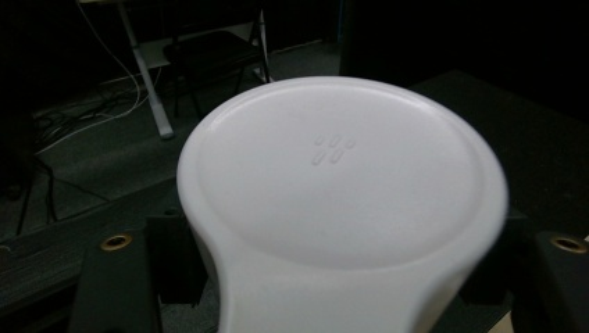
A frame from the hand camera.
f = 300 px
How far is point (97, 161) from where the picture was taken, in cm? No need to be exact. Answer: 175 cm.
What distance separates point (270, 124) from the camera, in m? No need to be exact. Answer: 0.09 m.
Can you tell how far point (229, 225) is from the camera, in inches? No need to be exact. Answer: 3 in.
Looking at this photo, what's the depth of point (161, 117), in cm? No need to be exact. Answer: 197 cm.
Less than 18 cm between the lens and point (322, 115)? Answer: Yes.
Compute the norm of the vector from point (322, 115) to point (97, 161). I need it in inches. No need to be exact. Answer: 79 in.
